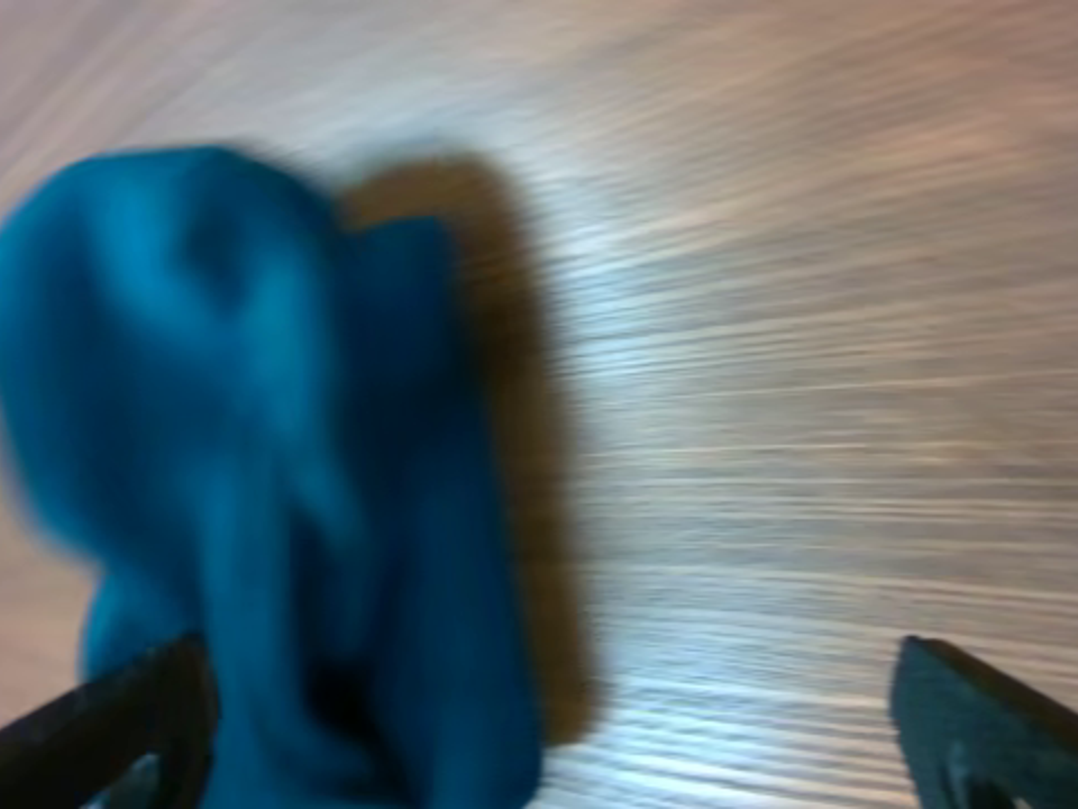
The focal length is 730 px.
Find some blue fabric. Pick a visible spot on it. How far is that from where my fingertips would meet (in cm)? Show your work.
Where the fingertips would meet: at (568, 670), depth ≈ 9.5 cm
Blue fabric: at (225, 351), depth ≈ 19.2 cm
Ahead = object depth − fingertip depth = 19.2 − 9.5 = 9.7 cm
Right of the fingertips ≈ -9.1 cm
Down from the fingertips ≈ -4.8 cm
Straight-line distance = √(ahead² + right² + down²) = √(9.7² + (-9.1)² + (-4.8)²) = 14.1 cm
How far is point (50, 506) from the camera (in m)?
0.201
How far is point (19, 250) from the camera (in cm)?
19.2
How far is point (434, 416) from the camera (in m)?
0.214
